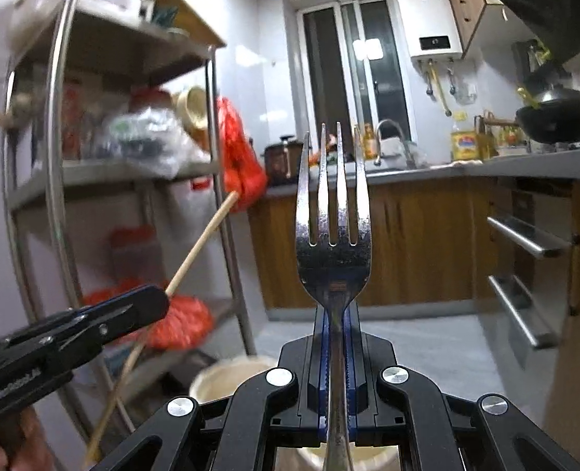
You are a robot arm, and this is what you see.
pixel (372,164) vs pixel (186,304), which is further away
Pixel (372,164)

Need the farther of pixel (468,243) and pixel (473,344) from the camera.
Pixel (468,243)

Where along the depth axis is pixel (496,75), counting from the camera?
1.42 m

